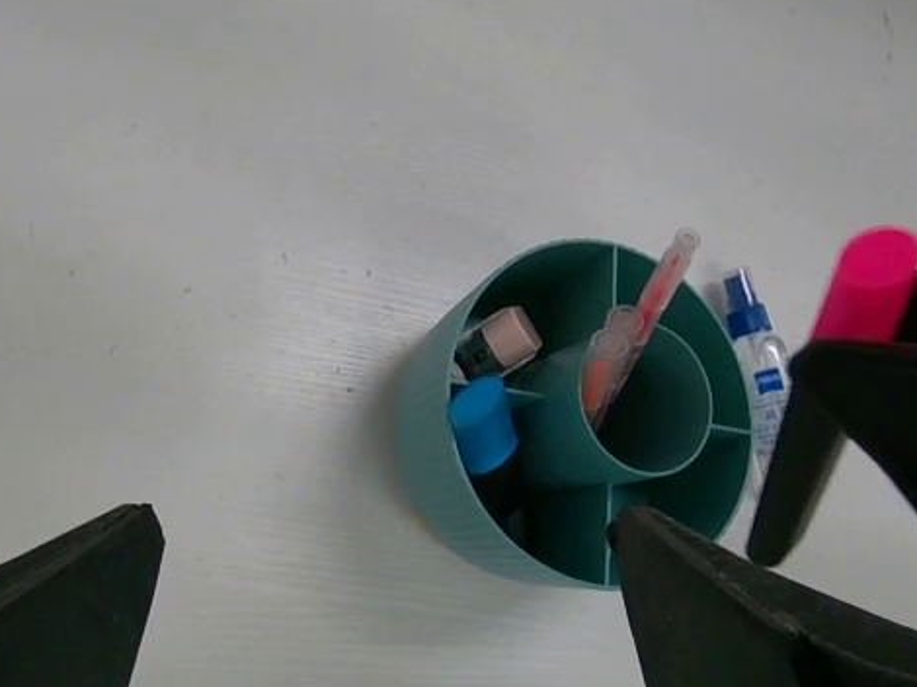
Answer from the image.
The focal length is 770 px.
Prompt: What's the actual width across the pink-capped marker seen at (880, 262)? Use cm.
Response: 1.6 cm.

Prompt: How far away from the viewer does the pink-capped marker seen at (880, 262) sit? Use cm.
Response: 16.1 cm.

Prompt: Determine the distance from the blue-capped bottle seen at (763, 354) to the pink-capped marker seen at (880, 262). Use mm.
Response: 296 mm.

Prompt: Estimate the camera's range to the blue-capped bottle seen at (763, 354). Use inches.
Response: 17.3 in.

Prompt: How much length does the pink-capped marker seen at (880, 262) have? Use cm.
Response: 2.6 cm.

